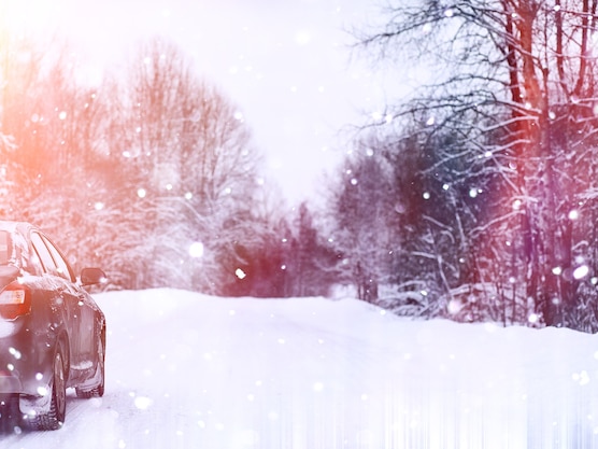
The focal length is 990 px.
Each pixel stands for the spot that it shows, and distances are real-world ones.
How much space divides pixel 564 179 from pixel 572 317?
8.71ft

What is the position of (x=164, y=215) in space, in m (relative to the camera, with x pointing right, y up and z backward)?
(-7.34, 0.47, -53.55)

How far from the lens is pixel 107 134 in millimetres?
57252

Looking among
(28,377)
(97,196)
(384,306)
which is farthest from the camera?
(97,196)

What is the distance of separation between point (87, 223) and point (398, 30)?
3186cm

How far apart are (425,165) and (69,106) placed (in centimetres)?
3632

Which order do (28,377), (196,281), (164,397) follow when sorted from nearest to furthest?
(28,377) → (164,397) → (196,281)

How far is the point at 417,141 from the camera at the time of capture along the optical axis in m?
20.2

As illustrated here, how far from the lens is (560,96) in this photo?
1967 cm

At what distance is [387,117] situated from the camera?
19.2 meters

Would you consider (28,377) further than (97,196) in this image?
No

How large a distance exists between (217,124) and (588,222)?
4693 cm

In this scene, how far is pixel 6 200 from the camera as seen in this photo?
36.8m

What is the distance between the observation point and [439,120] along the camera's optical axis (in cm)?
1905

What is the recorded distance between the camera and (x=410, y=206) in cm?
3080

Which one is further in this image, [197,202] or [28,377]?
[197,202]

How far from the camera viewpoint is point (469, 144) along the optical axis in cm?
1991

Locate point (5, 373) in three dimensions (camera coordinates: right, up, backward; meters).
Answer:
(-2.06, -1.04, -6.91)

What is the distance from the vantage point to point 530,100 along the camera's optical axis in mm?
19400

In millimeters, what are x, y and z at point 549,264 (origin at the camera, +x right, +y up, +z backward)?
(4957, -789, -19559)

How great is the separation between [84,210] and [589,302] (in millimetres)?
32920

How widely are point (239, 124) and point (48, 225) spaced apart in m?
23.7

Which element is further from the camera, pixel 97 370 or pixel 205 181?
pixel 205 181
